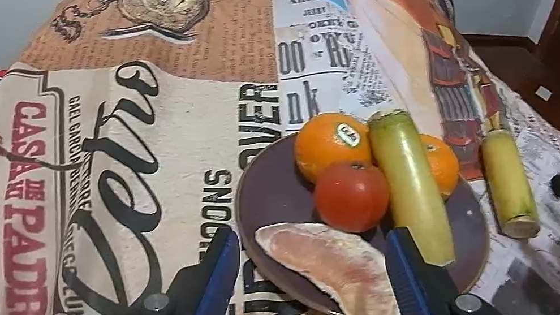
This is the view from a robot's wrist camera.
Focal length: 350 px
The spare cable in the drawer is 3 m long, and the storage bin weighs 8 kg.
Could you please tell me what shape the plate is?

The plate is round.

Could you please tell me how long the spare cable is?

It is 3 m long.

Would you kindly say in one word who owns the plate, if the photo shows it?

Unknown

Width across the red tomato located at 352,197, please.

Roughly 49 mm.

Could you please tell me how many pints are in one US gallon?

Eight pints

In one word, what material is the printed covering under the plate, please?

Fabric

Range to the red tomato located at 352,197?

Its depth is about 213 mm.

